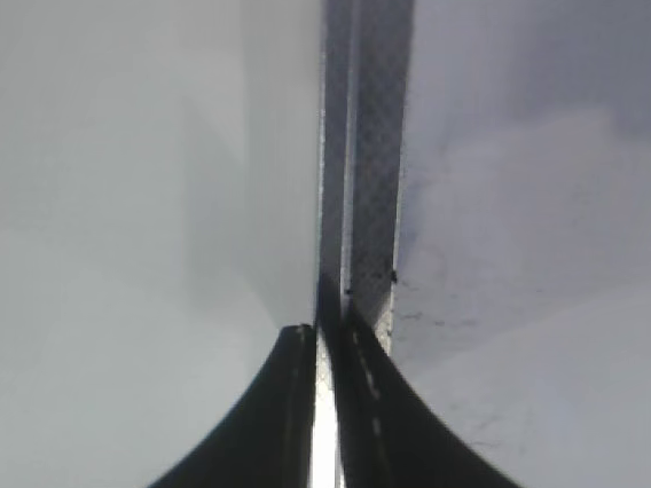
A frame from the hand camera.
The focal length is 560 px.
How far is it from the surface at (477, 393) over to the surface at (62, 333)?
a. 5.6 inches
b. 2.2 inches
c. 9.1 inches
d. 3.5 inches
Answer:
d
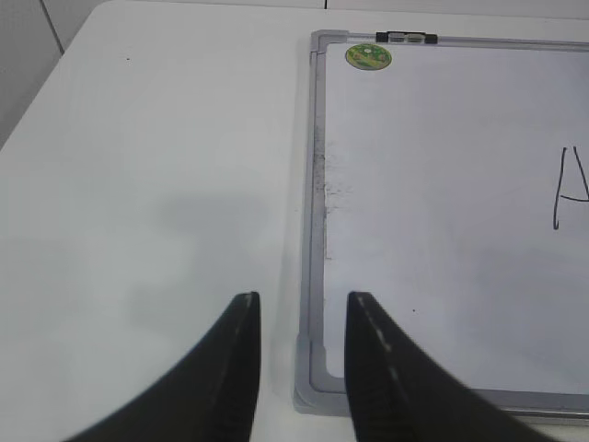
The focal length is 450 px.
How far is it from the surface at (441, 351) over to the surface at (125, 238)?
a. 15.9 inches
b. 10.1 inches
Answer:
b
